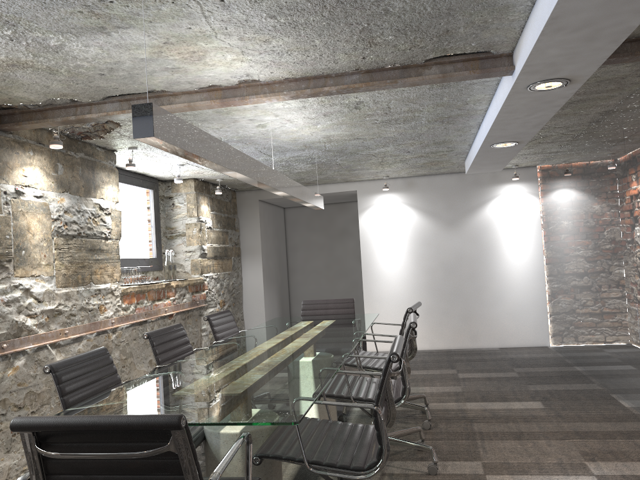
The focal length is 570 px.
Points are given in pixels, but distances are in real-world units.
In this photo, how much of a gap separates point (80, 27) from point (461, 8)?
149 centimetres

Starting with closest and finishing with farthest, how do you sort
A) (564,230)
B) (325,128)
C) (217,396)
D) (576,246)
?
1. (217,396)
2. (325,128)
3. (576,246)
4. (564,230)

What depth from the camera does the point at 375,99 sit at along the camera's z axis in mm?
3460

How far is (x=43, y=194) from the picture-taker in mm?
3650

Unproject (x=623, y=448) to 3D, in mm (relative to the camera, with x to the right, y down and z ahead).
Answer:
(1752, 1205, 3279)

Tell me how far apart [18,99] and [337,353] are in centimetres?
217

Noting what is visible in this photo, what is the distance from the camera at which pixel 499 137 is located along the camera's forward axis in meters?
4.17

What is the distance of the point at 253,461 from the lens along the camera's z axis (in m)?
2.18

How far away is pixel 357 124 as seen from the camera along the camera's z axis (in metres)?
4.11

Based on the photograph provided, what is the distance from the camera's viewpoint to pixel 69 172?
154 inches

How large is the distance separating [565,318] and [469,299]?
1.27 meters

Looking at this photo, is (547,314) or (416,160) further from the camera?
(547,314)

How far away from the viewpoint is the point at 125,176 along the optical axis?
538cm

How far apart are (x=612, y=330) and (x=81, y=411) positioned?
392cm

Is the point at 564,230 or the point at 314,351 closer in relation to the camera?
the point at 314,351

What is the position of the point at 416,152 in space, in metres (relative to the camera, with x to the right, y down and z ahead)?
(0.92, -0.83, 5.38)

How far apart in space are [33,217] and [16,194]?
0.19 meters

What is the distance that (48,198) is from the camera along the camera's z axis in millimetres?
3692

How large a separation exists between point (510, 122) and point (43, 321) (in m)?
3.23

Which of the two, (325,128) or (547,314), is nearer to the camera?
(325,128)

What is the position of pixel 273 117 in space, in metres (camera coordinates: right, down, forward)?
(-0.30, -0.81, 3.76)

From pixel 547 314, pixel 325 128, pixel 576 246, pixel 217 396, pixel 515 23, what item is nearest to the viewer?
pixel 217 396

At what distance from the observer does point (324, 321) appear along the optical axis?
4.47 m
